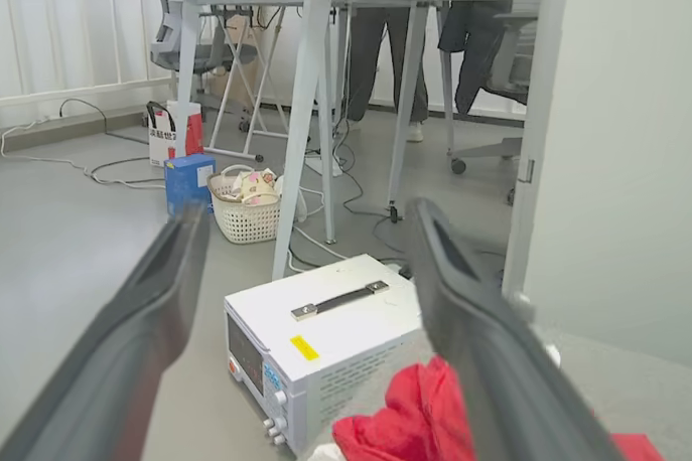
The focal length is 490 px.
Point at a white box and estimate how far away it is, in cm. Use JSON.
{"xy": [303, 361], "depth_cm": 67.0}
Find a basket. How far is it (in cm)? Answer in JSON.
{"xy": [245, 220], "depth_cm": 131.7}
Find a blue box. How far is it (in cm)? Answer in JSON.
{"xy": [187, 170], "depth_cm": 146.1}
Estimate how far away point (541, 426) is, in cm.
6.1
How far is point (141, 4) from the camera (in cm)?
261.9
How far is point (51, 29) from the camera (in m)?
2.331
